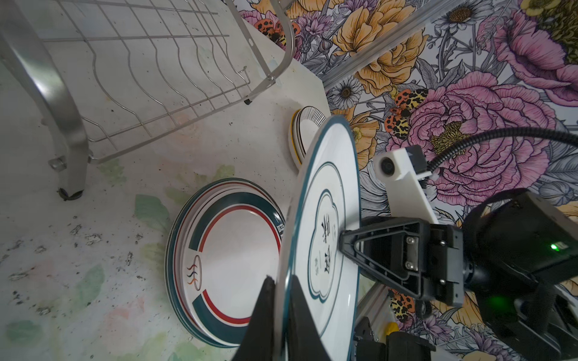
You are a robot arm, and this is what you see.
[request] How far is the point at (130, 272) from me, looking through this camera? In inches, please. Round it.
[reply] 8 inches
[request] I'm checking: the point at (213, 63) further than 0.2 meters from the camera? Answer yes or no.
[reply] yes
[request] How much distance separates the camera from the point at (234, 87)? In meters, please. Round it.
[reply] 0.41 meters
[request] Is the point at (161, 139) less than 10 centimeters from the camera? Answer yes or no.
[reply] no
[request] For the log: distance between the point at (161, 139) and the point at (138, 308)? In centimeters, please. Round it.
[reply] 19 centimeters
